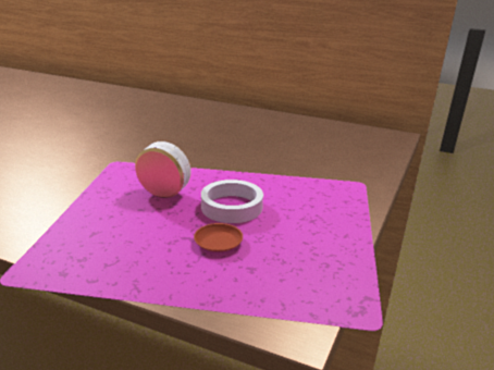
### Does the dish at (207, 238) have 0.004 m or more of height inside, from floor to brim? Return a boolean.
true

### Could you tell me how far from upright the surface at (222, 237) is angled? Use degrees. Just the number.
89

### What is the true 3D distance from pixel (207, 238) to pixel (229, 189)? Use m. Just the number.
0.135

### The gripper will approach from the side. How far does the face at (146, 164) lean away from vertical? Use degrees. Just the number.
0

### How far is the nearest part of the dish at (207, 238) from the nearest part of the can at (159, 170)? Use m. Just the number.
0.096

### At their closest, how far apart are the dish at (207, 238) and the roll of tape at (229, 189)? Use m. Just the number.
0.019

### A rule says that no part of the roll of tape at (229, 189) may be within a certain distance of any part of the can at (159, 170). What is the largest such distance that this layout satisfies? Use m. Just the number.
0.030

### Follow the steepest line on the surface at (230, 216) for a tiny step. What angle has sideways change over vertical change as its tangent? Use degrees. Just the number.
0

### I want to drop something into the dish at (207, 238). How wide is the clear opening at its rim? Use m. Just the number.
0.064

